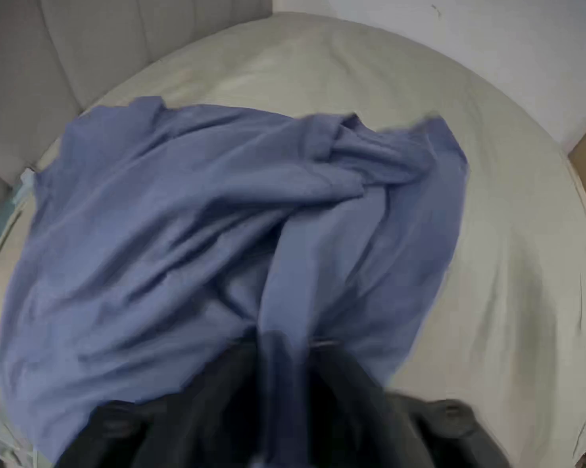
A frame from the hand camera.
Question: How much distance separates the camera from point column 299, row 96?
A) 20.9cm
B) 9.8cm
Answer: A)

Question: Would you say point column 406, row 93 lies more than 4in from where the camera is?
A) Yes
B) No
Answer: A)

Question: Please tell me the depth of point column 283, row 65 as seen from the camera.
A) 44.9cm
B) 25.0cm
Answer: B)

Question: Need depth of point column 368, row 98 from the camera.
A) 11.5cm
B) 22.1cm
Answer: B)

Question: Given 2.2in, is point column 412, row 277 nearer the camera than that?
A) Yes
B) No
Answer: B)

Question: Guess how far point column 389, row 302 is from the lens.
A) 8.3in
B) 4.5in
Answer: B)

